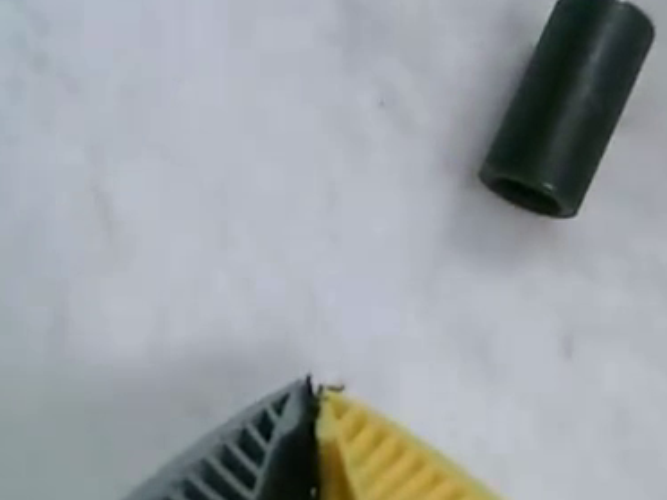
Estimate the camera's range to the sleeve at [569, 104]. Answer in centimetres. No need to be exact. roughly 13 cm
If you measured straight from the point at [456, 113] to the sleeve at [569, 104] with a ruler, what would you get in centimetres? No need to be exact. roughly 2 cm
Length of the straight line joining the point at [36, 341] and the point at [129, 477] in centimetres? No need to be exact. roughly 3 cm
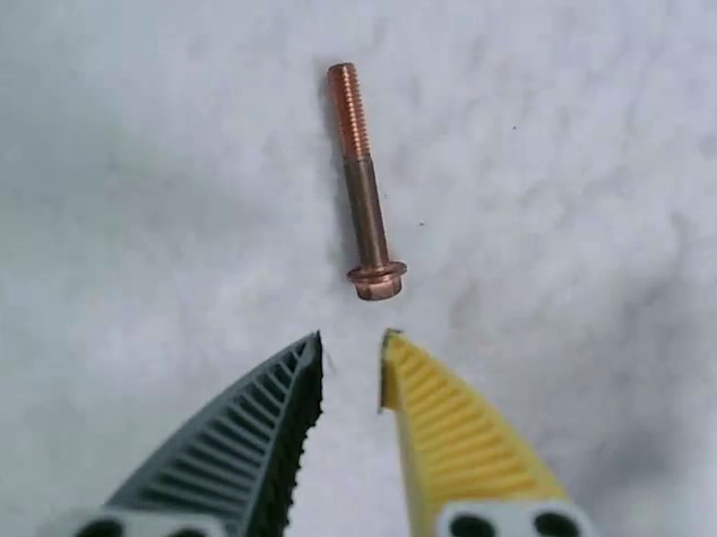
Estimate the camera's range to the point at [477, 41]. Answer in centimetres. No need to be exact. roughly 16 cm
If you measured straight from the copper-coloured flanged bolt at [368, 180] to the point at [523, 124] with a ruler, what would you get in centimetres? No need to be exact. roughly 5 cm
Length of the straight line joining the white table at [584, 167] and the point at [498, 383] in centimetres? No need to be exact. roughly 8 cm
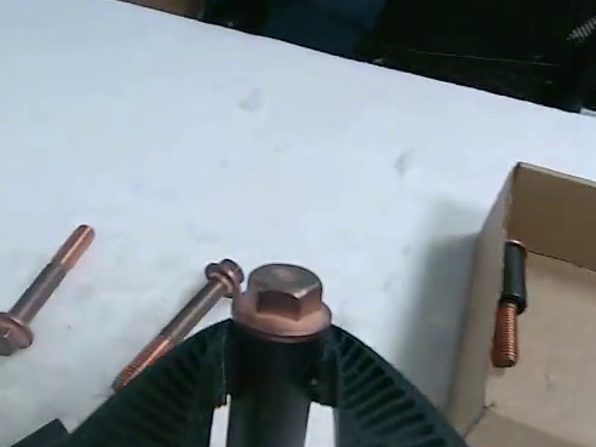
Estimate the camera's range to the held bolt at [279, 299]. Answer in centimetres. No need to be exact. roughly 11 cm
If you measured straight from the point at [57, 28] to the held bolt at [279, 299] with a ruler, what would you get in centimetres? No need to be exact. roughly 43 cm
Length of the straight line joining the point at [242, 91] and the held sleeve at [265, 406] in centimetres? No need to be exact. roughly 34 cm
